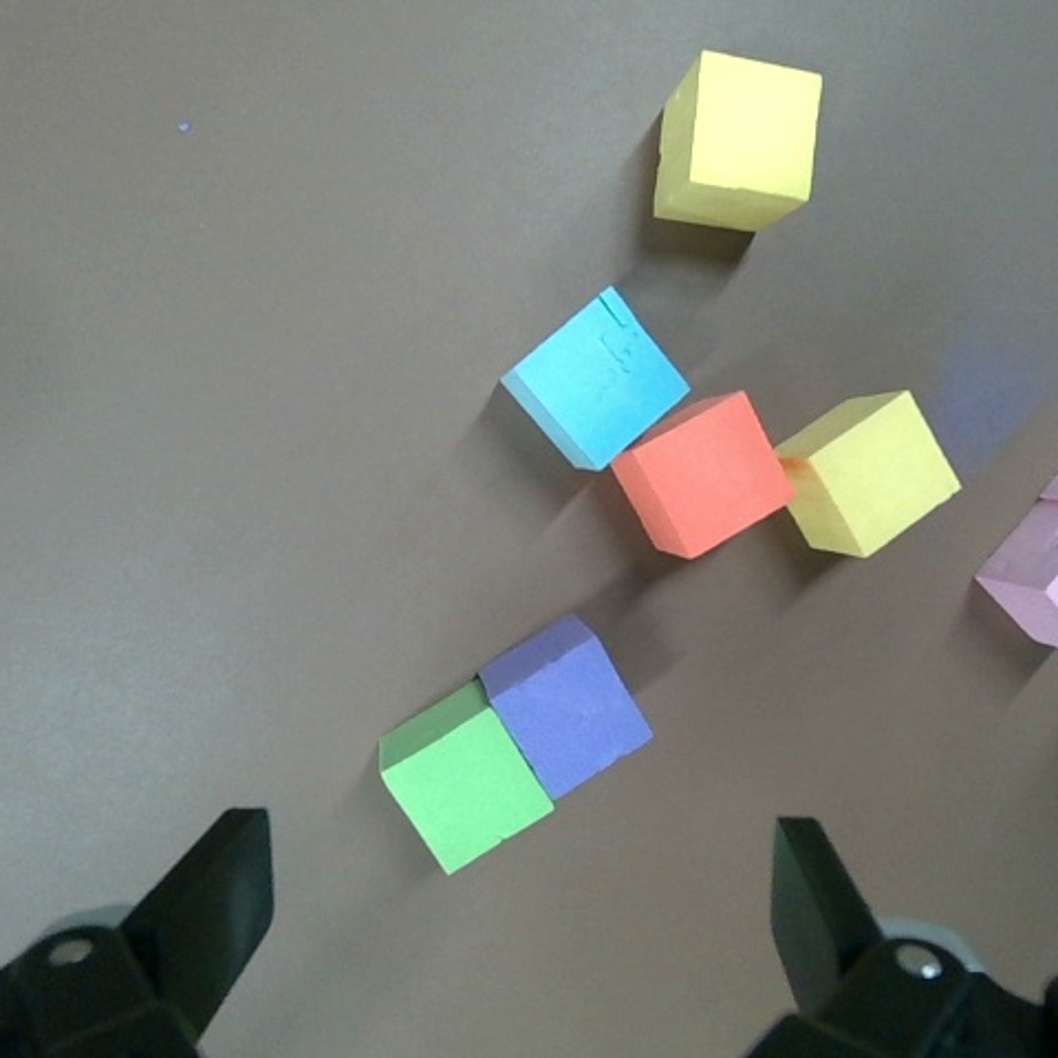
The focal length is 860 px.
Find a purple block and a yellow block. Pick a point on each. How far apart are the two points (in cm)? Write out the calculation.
Purple block: at (567, 710), depth ~ 40.3 cm
Yellow block: at (739, 120), depth ~ 39.2 cm
Gap across the image ~ 28.5 cm
Depth gap = 40.3 - 39.2 = 1.1 cm
Straight-line distance = sqrt(gap across the image**2 + depth gap**2) = sqrt(28.5**2 + 1.1**2) = 28.5 cm
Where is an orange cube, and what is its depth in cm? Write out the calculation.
Pixel: (699, 479)
Edge pixels: (670, 418), (736, 533)
Size in pixels = sqrt((736 - 670)**2 + (533 - 418)**2) = 133 px
True size ~ 6.3 cm
Depth = focal length * true size / size in pixels = 860 * 6.3 / 133 = 40.7 cm
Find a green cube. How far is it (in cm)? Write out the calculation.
Pixel: (455, 772)
Edge pixels: (407, 810), (514, 745)
Size in pixels = sqrt((514 - 407)**2 + (810 - 745)**2) = 125 px
True size ~ 5.7 cm
Depth = focal length * true size / size in pixels = 860 * 5.7 / 125 = 39.2 cm
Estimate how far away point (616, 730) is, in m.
0.408
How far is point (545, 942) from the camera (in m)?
0.475
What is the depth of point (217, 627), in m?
0.427
